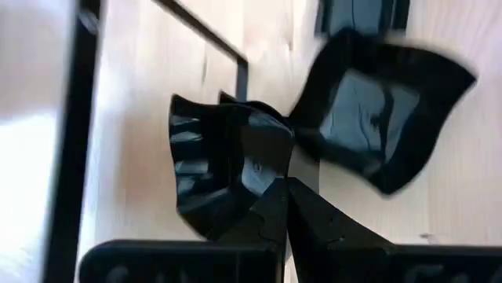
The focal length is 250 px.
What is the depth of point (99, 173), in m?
0.29
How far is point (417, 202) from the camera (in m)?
0.17
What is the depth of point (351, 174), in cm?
18.7
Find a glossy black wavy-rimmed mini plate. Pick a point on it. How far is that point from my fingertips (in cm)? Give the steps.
Where the fingertips would meet: at (276, 188), depth ~ 11.0 cm
Glossy black wavy-rimmed mini plate: at (384, 90), depth ~ 16.1 cm
Forward = object depth - fingertip depth = 16.1 - 11.0 = 5.1 cm
Right of the fingertips ~ 7.4 cm
Down from the fingertips ~ -5.4 cm
Total distance = sqrt(forward**2 + right**2 + down**2) = sqrt(5.1**2 + 7.4**2 + (-5.4)**2) = 10.5 cm
